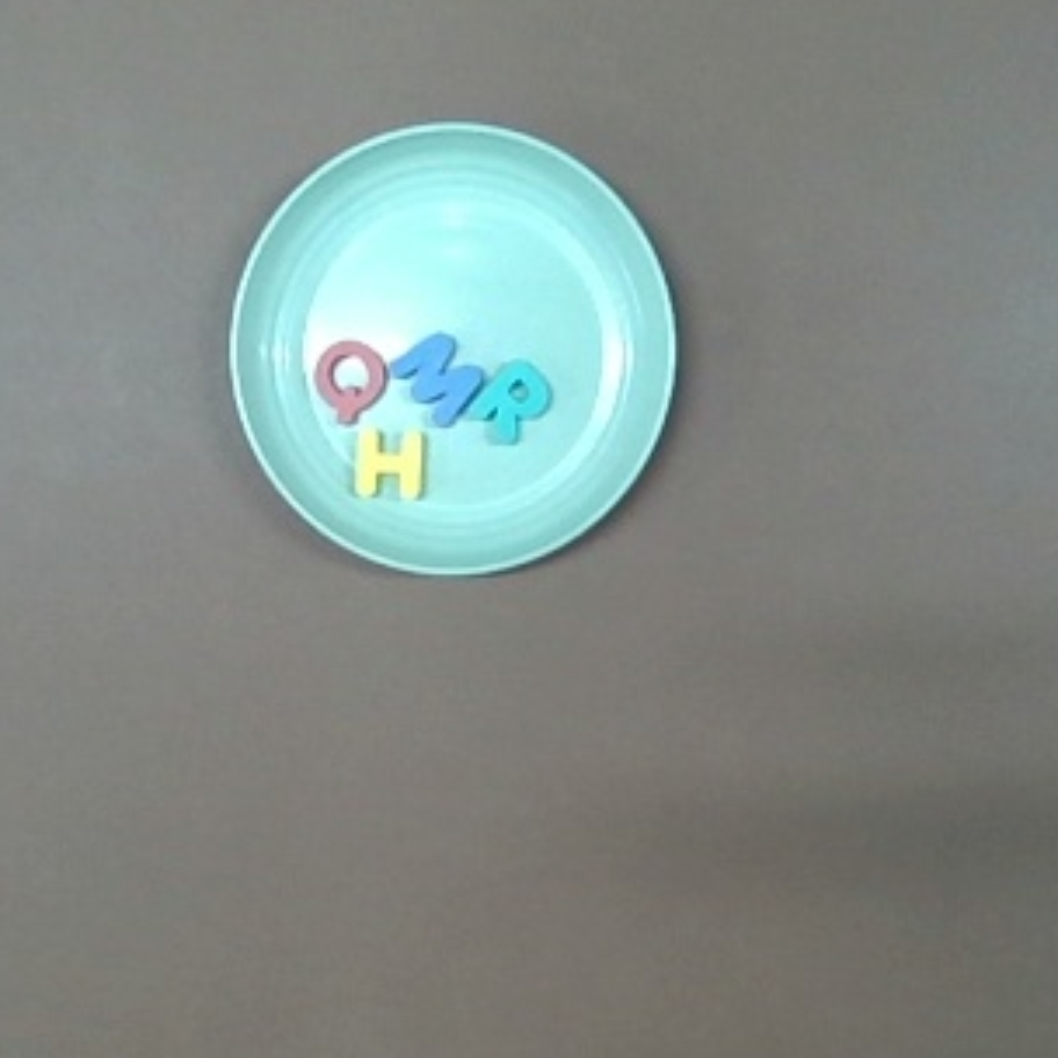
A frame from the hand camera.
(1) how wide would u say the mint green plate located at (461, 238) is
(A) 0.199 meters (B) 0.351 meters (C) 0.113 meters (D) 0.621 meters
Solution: A
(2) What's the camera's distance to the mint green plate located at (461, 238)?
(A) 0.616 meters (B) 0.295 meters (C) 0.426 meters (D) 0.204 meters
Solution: A
